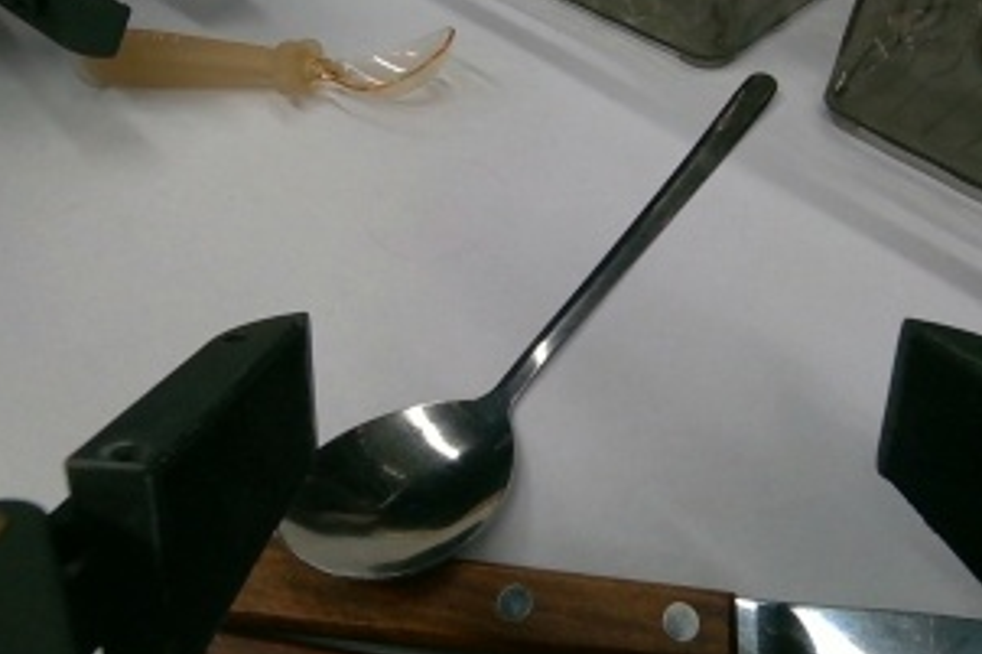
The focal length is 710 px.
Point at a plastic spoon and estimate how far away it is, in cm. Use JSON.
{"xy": [164, 60], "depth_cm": 23.1}
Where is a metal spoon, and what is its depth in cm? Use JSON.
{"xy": [404, 486], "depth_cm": 12.2}
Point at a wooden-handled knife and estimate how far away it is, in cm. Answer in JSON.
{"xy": [486, 613], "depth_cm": 11.8}
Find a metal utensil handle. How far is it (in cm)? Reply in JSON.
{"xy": [749, 102], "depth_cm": 21.1}
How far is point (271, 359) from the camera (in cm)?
7.8
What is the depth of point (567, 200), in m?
0.190
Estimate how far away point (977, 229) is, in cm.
17.6
